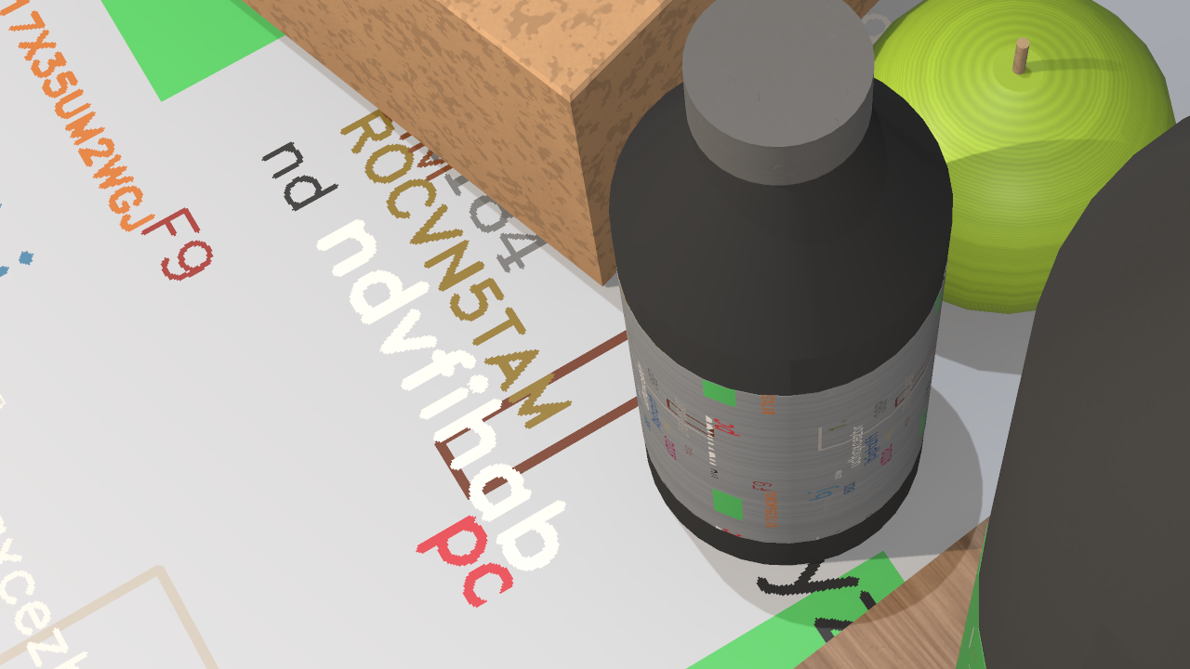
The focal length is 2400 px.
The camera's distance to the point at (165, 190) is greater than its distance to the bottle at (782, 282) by 6 in.
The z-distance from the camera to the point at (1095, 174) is 19 in.
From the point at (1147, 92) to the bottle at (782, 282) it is 5 in.
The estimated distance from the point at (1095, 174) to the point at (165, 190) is 8 in.
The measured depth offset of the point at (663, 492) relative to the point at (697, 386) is 3 in.
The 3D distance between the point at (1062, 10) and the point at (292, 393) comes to 7 in.
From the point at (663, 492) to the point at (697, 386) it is 3 in.
